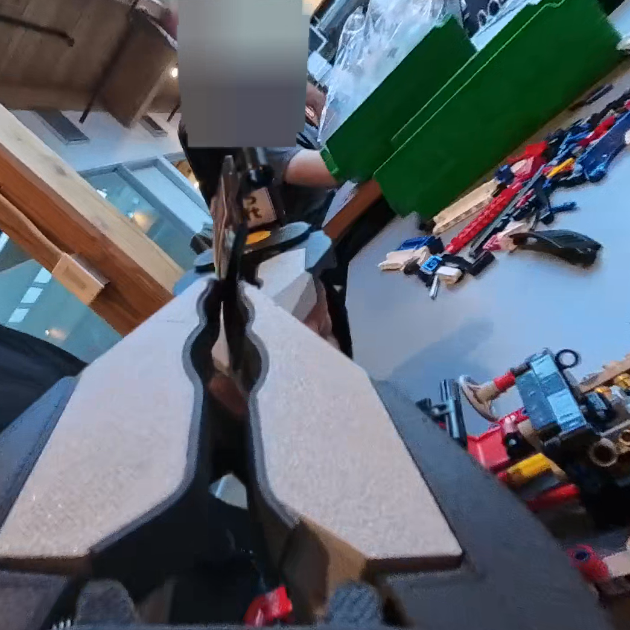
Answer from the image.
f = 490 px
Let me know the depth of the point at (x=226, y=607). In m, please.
about 0.266 m
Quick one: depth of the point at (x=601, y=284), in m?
about 0.323 m
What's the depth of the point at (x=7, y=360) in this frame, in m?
about 0.349 m
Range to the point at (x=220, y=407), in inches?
about 13.6 in
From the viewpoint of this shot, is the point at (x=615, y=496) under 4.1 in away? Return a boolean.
false
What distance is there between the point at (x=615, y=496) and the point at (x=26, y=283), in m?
about 3.390 m
